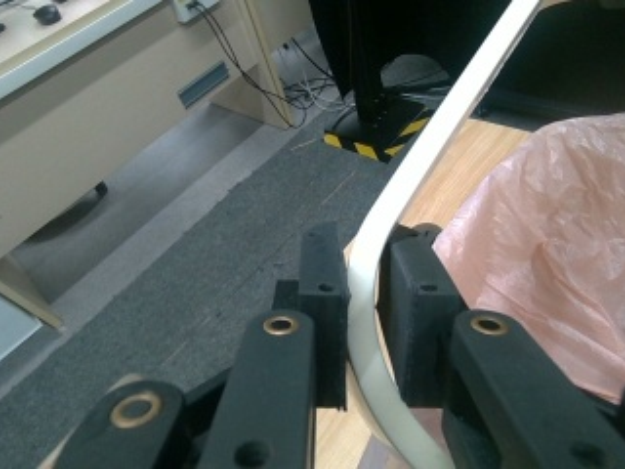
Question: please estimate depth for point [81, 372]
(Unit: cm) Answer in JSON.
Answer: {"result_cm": 130.1}

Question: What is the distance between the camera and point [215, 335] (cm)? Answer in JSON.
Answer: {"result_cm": 126.3}

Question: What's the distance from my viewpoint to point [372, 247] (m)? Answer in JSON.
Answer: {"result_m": 0.096}

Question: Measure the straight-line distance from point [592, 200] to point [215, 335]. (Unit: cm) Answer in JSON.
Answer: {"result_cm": 118.6}

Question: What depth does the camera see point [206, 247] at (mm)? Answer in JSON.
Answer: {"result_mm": 1507}

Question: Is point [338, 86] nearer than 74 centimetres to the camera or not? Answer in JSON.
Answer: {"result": false}

